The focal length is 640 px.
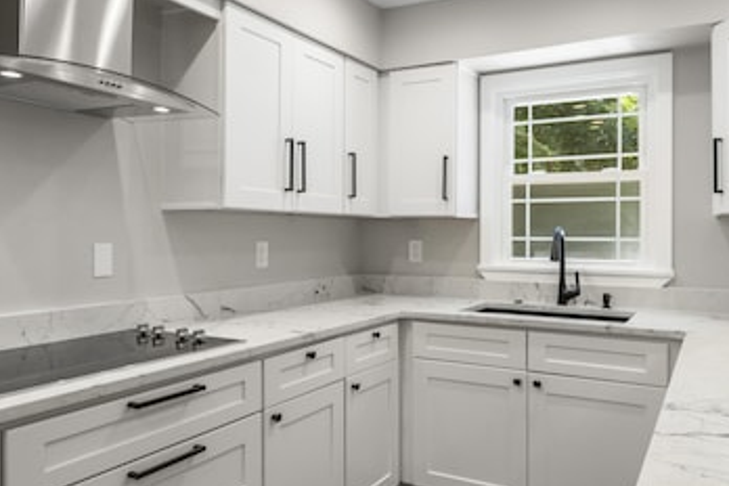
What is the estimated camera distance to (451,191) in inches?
125

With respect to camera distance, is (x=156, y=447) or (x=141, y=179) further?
(x=141, y=179)

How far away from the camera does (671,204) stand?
2.91 m

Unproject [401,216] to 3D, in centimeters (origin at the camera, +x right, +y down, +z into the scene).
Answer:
(20, -13, 336)

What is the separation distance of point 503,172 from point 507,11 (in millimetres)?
799

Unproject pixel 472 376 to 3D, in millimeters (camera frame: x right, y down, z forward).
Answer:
(472, 579, 2699)

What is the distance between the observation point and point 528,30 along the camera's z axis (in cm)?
304

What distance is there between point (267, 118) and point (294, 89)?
0.82 feet

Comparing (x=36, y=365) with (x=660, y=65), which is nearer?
(x=36, y=365)

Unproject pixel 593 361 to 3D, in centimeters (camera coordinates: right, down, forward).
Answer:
(91, 47, 242)

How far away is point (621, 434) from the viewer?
2361 mm

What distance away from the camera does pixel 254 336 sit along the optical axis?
2.19 meters

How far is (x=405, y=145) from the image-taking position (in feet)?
11.0

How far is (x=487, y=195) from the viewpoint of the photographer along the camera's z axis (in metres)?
3.40

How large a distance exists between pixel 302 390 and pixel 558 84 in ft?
6.78

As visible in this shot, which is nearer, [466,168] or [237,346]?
[237,346]

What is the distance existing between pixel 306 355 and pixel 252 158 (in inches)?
31.6

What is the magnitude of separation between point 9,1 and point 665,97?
2.58 m

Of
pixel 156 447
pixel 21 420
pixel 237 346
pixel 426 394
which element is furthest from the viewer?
pixel 426 394

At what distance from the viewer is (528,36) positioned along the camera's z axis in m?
3.04

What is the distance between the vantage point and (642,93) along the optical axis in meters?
3.08

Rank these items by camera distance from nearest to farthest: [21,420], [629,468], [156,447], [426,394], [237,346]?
[21,420]
[156,447]
[237,346]
[629,468]
[426,394]

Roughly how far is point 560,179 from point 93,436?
254cm
